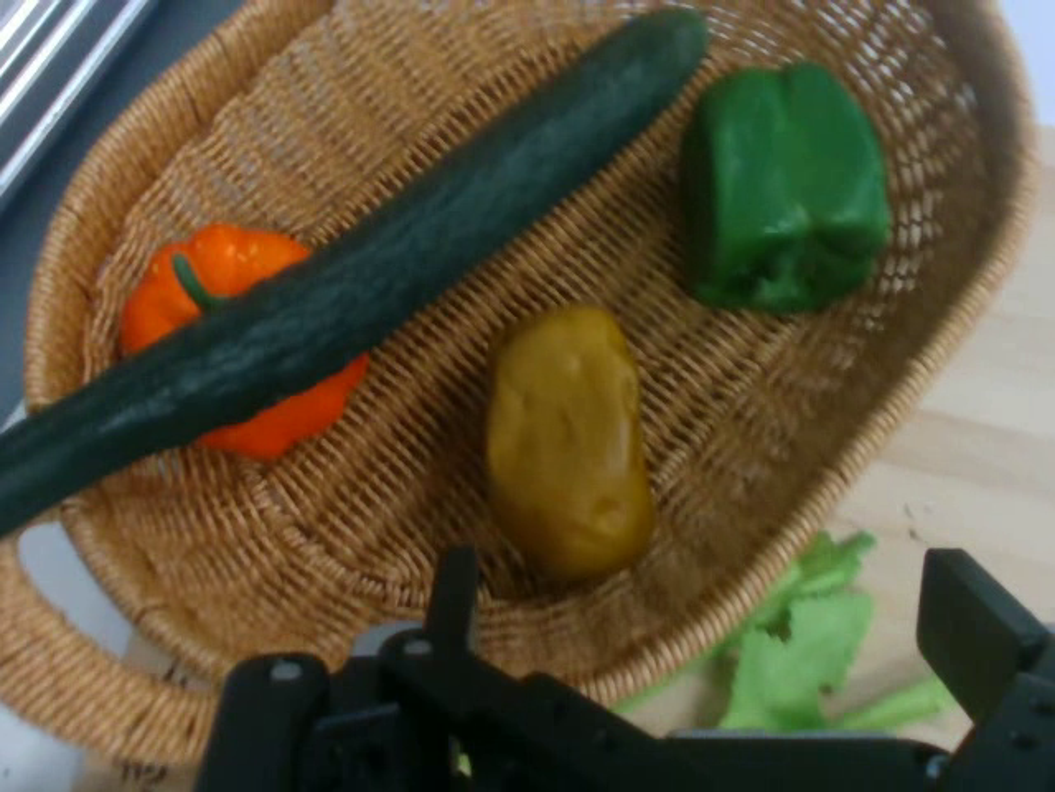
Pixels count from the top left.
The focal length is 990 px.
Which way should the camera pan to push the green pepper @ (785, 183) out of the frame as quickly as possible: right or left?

Left.

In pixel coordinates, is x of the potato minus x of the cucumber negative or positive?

Positive.

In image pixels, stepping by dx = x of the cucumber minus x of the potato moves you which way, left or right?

Left.

